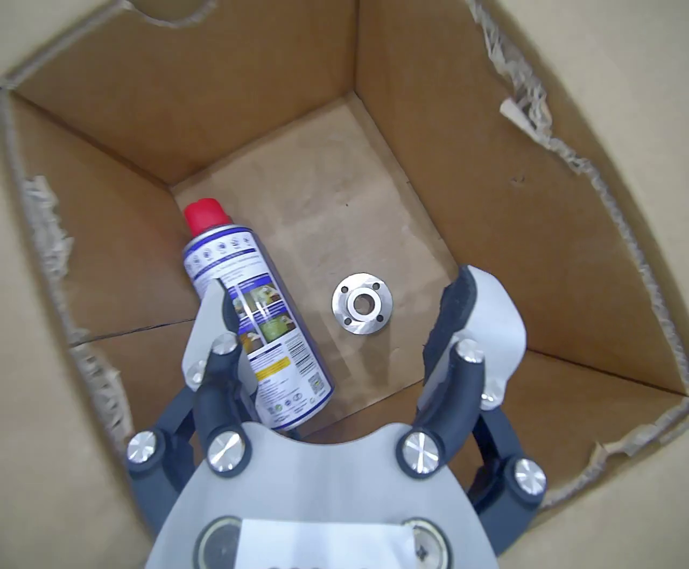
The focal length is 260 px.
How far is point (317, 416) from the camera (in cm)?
24.1
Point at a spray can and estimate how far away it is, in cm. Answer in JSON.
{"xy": [225, 254], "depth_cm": 19.0}
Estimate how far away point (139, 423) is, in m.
0.113
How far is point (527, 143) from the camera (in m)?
0.113
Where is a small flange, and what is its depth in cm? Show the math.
Location: (361, 302)
Endpoints: (362, 272), (362, 335)
Apparent size = 335 − 272 = 63 px
Real size ≈ 5.8 cm
Depth = focal length × real size ÷ apparent size = 260 × 5.8 ÷ 63 = 23.9 cm
